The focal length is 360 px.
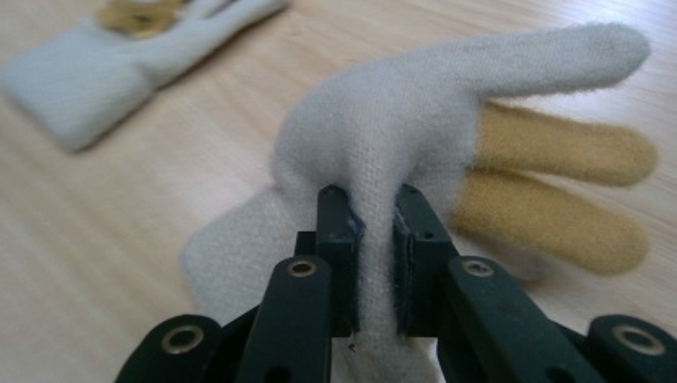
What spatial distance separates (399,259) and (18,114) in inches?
9.22

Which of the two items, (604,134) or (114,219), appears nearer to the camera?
(604,134)

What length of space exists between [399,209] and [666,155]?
0.533ft

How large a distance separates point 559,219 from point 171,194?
15.9 cm

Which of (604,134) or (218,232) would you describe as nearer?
(604,134)

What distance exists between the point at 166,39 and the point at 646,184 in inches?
9.96

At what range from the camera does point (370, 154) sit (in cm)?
9.3

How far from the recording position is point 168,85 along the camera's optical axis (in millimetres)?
203

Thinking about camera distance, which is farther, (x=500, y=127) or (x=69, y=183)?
(x=69, y=183)

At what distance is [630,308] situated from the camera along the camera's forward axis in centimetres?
13.6

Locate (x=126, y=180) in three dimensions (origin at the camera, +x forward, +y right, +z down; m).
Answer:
(0.174, -0.105, -0.006)

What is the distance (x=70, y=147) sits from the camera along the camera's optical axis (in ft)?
0.582

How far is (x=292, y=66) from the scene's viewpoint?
20.6 centimetres

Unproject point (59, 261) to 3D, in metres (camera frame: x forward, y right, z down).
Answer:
(0.155, -0.124, 0.031)

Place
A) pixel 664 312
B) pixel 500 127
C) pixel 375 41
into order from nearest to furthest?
1. pixel 500 127
2. pixel 664 312
3. pixel 375 41

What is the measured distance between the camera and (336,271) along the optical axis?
7.7 cm

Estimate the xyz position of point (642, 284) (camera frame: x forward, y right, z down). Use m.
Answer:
(0.140, 0.121, 0.037)

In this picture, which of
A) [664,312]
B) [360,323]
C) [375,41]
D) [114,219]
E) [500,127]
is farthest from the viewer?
[375,41]

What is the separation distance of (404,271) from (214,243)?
0.088 metres

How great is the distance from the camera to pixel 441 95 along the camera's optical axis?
3.94 inches

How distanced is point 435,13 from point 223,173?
16.5cm

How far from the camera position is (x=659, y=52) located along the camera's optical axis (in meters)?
0.200

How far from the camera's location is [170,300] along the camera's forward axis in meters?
0.145
